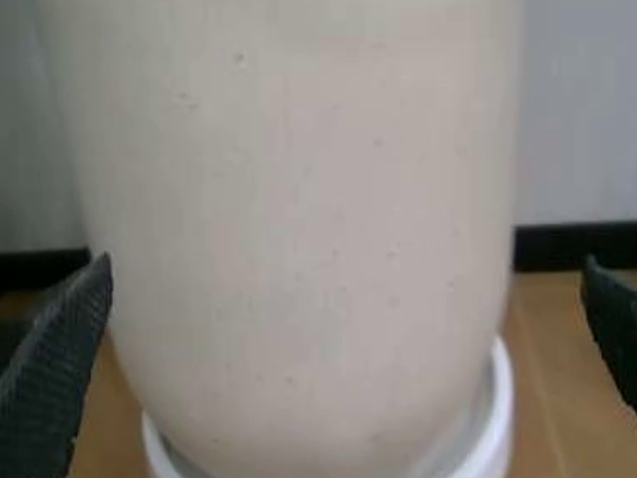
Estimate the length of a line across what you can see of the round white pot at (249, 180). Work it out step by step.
Physical span ~ 31.5 cm
Opposite edges: (79, 180), (510, 180)
Apparent span = 510 - 79 = 431 px
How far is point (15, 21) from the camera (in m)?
0.91
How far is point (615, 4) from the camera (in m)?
0.74
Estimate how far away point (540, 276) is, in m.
0.88
